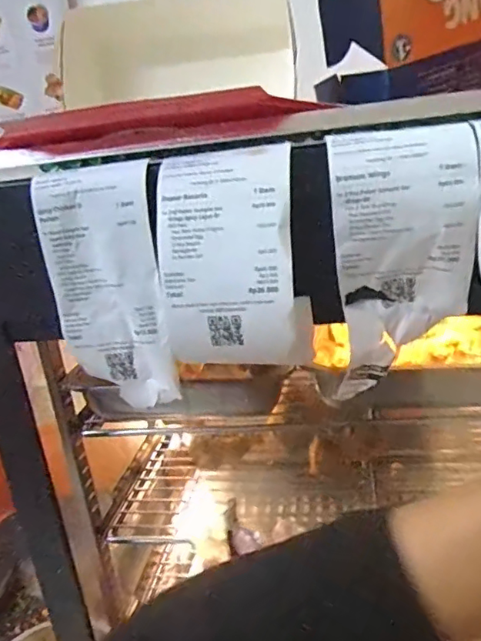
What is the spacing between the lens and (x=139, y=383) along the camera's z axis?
1.223 feet

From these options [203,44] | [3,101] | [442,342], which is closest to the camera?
[442,342]

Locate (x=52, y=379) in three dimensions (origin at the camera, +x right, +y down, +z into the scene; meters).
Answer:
(-0.167, 0.053, 0.475)

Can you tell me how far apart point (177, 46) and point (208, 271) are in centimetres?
41.1

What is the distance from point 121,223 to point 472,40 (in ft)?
1.182

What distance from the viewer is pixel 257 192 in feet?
1.020

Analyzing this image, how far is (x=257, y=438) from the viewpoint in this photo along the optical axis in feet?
2.126

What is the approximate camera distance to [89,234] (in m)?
0.352

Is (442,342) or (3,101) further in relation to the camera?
(3,101)

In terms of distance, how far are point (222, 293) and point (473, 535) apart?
0.181 metres

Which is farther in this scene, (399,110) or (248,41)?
(248,41)

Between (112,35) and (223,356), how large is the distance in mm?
376

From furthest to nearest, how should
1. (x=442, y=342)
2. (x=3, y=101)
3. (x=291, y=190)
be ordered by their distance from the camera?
(x=3, y=101)
(x=442, y=342)
(x=291, y=190)

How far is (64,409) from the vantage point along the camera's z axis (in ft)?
1.627

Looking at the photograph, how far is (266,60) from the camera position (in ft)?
2.042

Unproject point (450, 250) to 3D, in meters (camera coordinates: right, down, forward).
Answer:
(0.121, -0.040, 0.308)

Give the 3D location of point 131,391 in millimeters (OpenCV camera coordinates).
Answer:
(-76, 50, 375)

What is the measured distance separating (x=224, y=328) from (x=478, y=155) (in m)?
0.170

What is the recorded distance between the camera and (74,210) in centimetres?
34.6

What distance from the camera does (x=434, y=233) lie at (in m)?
0.303

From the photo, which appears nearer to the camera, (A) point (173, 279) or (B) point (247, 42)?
(A) point (173, 279)

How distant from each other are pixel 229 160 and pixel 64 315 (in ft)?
0.505

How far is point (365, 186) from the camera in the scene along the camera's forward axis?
0.300 meters
